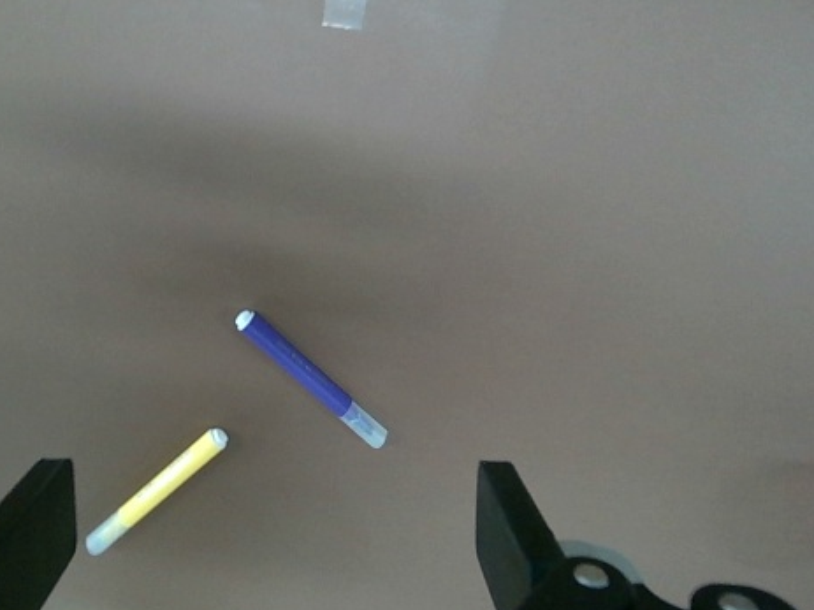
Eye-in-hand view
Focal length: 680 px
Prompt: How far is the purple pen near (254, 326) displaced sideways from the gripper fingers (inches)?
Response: Left: 1.3 inches.

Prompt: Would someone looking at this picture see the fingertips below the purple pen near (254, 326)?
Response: Yes.

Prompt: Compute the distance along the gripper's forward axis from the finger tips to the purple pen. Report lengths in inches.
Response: 10.9 inches.

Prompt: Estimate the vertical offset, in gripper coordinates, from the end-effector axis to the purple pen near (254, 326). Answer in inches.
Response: Down: 1.3 inches.

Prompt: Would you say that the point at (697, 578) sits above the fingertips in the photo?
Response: No.

